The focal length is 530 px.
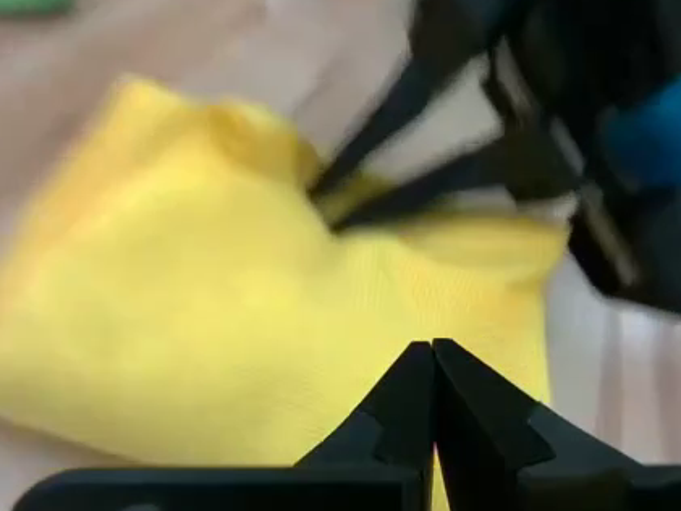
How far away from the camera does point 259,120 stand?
0.162 m

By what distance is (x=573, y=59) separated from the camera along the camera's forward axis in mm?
155

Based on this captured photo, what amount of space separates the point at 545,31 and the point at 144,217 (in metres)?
0.128

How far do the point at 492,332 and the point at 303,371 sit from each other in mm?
63

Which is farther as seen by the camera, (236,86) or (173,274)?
(236,86)

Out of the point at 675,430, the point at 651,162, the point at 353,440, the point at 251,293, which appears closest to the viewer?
the point at 353,440

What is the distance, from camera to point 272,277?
0.480ft

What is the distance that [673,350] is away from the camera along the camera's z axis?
233mm

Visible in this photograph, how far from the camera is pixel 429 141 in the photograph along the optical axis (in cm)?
25.8

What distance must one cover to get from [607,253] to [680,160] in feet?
0.441

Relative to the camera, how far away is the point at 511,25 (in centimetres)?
16.3

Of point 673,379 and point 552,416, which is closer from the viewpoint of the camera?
point 552,416

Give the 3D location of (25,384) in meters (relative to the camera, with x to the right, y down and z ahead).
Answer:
(-0.063, 0.026, 0.109)

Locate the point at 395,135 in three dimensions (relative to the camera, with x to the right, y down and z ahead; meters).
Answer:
(0.018, -0.039, 0.171)

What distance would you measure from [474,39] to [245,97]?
0.111 meters

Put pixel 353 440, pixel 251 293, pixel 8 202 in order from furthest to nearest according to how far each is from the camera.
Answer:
pixel 8 202 → pixel 251 293 → pixel 353 440

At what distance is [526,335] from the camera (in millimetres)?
163

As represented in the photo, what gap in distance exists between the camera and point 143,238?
0.133 meters

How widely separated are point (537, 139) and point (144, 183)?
113mm

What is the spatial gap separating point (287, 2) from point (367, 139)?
0.521ft

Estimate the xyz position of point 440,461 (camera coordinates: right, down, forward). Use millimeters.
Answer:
(18, 36, 90)

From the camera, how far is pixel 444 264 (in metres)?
0.169
